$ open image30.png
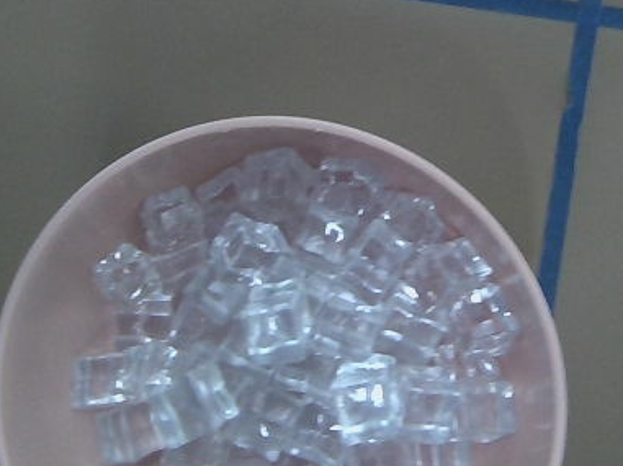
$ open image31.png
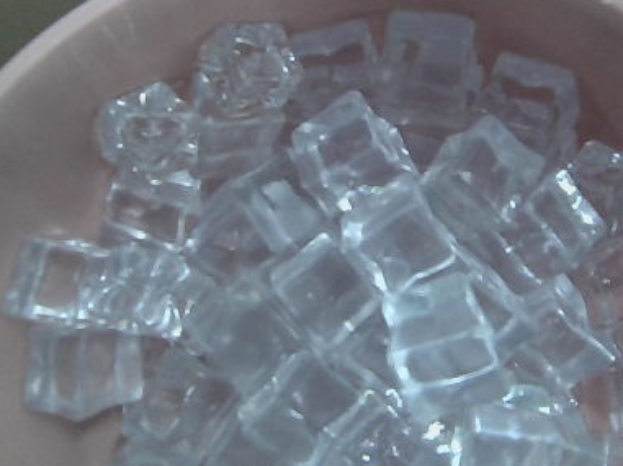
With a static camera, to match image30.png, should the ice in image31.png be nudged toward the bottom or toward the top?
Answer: toward the top
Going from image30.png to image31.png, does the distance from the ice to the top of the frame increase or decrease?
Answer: increase
